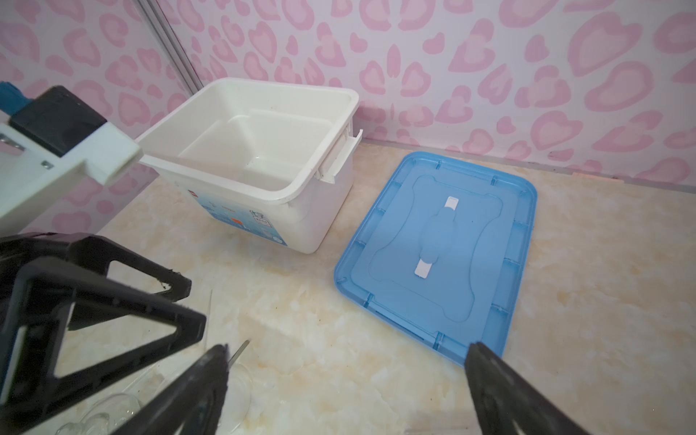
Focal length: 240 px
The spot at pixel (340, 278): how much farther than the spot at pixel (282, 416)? 8.9 centimeters.
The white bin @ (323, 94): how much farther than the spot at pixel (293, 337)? 5.4 centimeters.
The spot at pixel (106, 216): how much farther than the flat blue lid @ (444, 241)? 21.6 centimeters.
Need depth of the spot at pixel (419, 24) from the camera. 41.7 centimeters.
